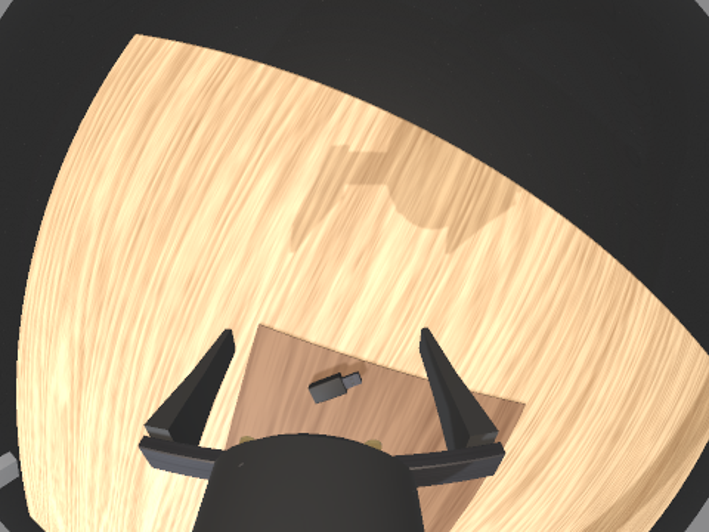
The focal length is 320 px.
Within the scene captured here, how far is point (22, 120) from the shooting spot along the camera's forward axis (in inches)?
41.88

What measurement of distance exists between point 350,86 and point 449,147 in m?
1.06

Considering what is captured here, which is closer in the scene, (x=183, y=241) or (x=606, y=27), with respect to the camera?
(x=183, y=241)

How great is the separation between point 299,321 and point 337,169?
10.8cm

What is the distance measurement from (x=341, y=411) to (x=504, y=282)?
15.0 centimetres

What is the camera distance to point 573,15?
1.08m

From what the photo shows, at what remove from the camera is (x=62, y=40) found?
1054mm

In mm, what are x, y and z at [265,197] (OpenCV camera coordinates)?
(-62, -48, 213)

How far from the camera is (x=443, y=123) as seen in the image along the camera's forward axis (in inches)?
42.98

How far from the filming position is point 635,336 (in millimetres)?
218

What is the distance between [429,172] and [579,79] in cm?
159.1

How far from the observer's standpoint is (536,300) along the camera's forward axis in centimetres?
21.7

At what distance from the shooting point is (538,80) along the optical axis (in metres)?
1.09

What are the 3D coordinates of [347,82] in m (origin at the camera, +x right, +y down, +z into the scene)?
(-0.019, -0.701, 1.085)

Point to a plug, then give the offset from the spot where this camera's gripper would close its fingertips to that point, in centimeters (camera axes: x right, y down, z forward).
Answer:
(333, 386), offset (0.0, 4.3, 4.8)

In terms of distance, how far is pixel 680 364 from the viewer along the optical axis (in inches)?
8.67

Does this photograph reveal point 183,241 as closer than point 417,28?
Yes

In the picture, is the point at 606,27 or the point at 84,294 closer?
the point at 84,294
